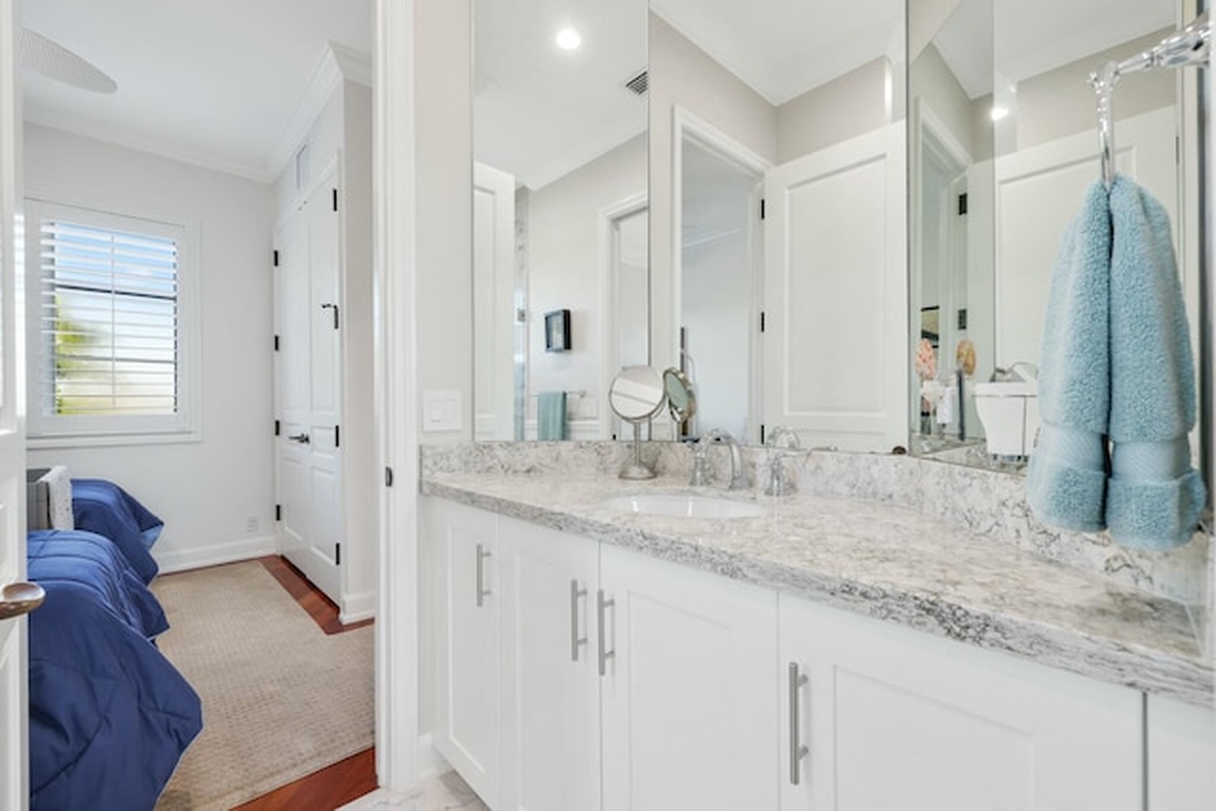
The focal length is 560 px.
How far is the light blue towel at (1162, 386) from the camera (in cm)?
49.3
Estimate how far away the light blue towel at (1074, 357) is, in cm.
51.9
